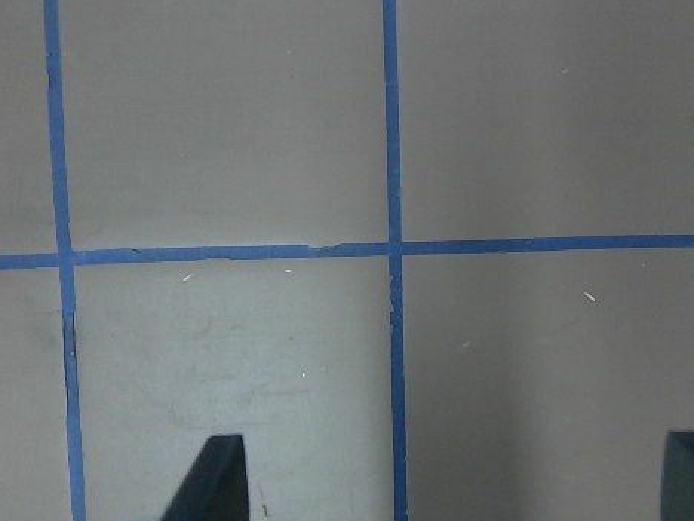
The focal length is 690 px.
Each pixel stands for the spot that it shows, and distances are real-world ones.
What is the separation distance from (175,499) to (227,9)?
1.488 ft

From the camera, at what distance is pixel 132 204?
1.701ft

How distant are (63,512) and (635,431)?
0.44 meters

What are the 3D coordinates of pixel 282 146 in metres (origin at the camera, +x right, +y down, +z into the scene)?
(-0.047, -0.083, 0.514)

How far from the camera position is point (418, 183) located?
0.51 metres

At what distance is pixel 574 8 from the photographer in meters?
0.50

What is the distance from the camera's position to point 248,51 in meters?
0.51

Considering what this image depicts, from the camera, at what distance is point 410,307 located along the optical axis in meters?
0.52

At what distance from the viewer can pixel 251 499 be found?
525 mm

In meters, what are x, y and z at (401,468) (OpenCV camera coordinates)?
(0.041, 0.158, 0.521)

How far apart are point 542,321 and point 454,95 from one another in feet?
0.59

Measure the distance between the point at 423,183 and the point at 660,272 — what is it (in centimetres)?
19.3

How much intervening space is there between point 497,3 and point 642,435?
344 mm

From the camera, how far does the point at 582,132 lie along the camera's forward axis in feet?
1.67

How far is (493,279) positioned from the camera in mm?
514

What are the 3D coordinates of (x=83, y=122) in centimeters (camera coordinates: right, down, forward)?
(-18.8, -9.9, 51.7)

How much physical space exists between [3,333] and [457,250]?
0.34 m

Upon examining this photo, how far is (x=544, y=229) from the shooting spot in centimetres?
51.1
